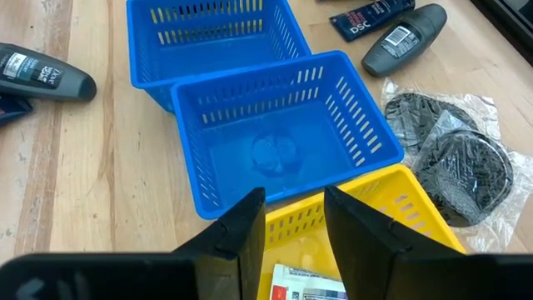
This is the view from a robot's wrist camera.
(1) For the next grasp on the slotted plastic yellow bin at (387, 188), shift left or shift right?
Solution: Right
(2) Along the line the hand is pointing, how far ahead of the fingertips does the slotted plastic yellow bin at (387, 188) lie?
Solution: 8.5 cm
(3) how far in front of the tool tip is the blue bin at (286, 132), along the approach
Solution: 15.6 cm
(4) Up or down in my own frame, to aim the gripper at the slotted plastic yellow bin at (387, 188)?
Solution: Down
